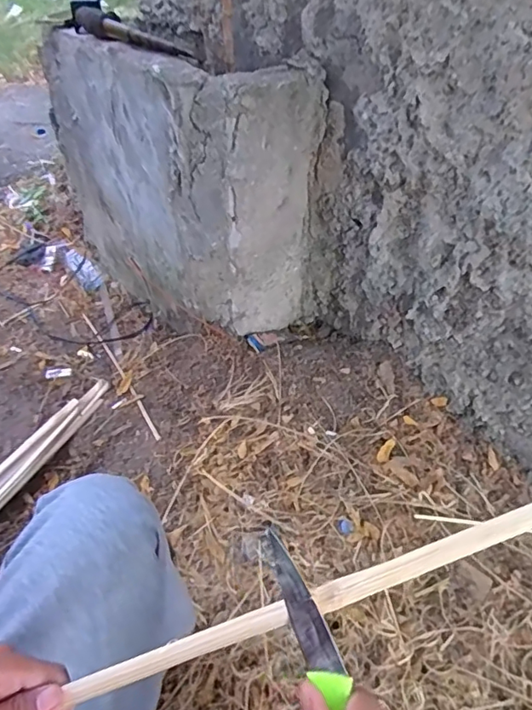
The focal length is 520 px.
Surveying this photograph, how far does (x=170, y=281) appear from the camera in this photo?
1.21 m

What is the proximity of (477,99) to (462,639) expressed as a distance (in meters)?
0.80

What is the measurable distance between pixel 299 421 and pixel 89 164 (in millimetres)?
810

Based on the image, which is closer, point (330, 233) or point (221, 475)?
point (221, 475)

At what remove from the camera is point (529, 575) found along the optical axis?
2.834ft

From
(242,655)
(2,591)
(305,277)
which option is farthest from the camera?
(305,277)

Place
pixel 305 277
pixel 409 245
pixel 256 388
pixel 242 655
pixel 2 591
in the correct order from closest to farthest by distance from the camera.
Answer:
1. pixel 2 591
2. pixel 242 655
3. pixel 409 245
4. pixel 256 388
5. pixel 305 277

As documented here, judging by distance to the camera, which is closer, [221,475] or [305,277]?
[221,475]

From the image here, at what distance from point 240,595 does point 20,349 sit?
83.2cm

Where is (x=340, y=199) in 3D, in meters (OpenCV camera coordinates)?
(0.146, -0.308, 1.045)

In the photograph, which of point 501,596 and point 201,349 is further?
point 201,349

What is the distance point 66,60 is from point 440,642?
134.0cm

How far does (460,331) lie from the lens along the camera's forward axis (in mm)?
974

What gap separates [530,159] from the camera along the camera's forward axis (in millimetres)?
750

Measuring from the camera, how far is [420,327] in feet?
3.40

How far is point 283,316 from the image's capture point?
124.9 centimetres

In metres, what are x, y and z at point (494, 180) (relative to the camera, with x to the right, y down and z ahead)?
(0.345, -0.263, 0.803)

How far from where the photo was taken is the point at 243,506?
0.95 m

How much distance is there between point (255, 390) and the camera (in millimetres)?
1092

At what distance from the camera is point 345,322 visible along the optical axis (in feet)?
3.96

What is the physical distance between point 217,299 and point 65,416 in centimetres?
41.3

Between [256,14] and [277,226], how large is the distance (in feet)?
1.33

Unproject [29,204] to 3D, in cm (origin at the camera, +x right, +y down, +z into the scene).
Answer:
(-75.7, -48.1, 167.3)
